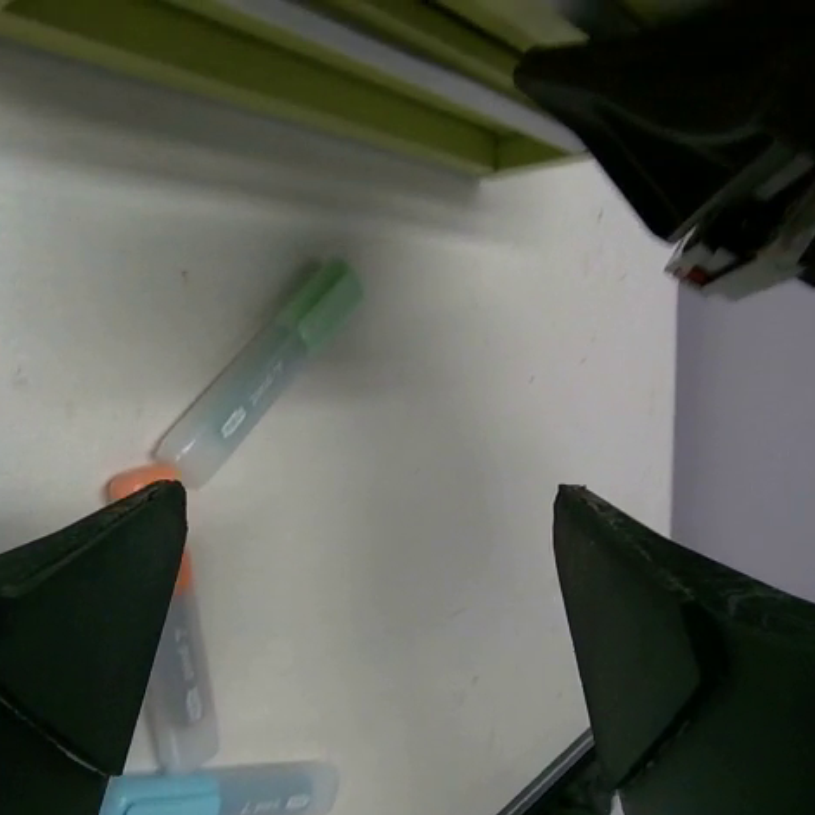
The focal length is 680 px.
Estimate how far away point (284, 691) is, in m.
0.304
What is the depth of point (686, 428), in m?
0.680
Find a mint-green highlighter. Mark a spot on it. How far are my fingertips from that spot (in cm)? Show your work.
Where the fingertips would meet: at (365, 498), depth ~ 14.9 cm
Mint-green highlighter: at (232, 405), depth ~ 25.8 cm
Ahead = object depth - fingertip depth = 25.8 - 14.9 = 10.9 cm
Right of the fingertips ~ -5.4 cm
Down from the fingertips ~ -2.3 cm
Distance = sqrt(ahead**2 + right**2 + down**2) = sqrt(10.9**2 + (-5.4)**2 + (-2.3)**2) = 12.4 cm
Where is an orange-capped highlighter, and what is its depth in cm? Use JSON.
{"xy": [182, 718], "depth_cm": 25.2}
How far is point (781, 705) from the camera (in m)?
0.060
